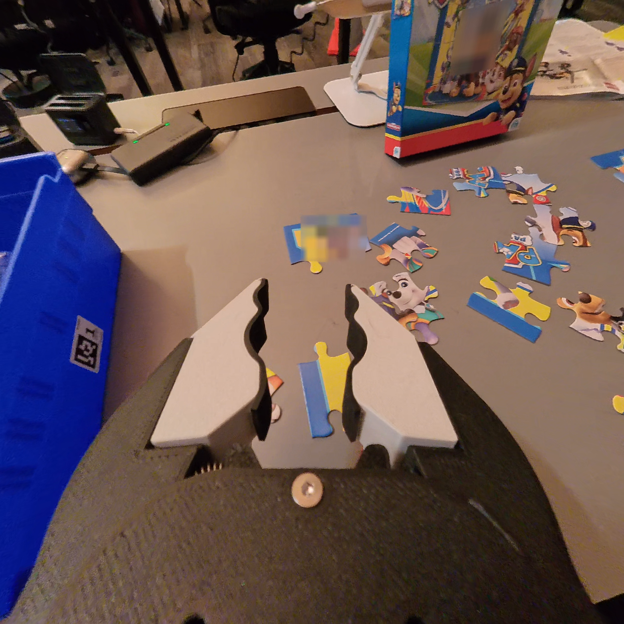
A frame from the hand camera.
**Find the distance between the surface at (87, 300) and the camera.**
About 218 millimeters.

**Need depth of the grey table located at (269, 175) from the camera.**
Looks like 355 millimeters.

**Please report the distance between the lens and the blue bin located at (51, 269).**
184 millimeters or so.

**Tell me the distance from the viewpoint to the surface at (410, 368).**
About 82 millimeters.

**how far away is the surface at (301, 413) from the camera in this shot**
Somewhere near 204 millimeters.

